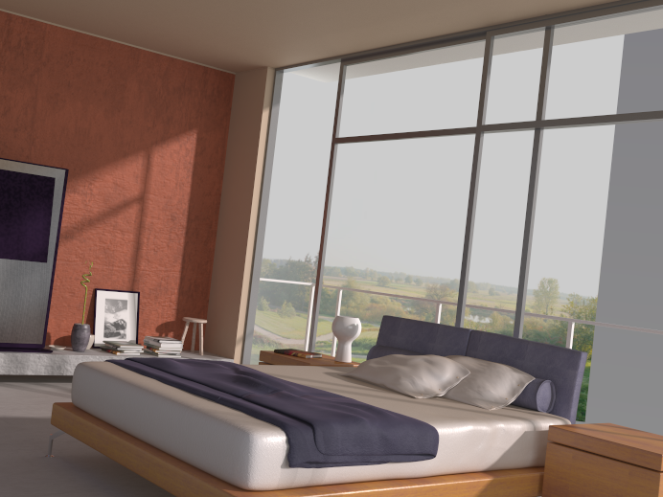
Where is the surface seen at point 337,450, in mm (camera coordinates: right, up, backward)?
(26, -866, -3657)

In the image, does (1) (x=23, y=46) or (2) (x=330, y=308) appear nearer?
(1) (x=23, y=46)

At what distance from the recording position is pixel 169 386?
4.26 meters

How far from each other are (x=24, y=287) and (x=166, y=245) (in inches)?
65.8

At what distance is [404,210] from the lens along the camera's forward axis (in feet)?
82.9

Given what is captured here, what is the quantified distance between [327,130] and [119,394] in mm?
21446

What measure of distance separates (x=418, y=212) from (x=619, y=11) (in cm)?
1978

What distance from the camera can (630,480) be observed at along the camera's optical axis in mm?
4128

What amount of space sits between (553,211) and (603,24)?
19.8m

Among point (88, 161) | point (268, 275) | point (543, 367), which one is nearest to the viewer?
point (543, 367)

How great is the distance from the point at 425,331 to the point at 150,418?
243 cm

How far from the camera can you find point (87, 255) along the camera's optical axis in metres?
7.82

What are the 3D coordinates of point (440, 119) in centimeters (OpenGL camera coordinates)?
(322, 384, -2532)

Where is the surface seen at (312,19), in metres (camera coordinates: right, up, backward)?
(-0.15, 1.78, -6.58)

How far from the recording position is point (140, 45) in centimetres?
799

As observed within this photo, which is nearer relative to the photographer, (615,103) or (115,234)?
(115,234)

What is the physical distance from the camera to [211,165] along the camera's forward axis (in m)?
8.62

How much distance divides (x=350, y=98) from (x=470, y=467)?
21768 millimetres

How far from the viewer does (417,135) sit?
6.82 metres

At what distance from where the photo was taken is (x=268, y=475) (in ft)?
11.4

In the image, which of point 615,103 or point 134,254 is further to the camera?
point 615,103

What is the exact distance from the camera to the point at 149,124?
816cm

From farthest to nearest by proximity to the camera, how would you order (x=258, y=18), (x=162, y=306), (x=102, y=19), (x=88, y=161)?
1. (x=162, y=306)
2. (x=88, y=161)
3. (x=102, y=19)
4. (x=258, y=18)
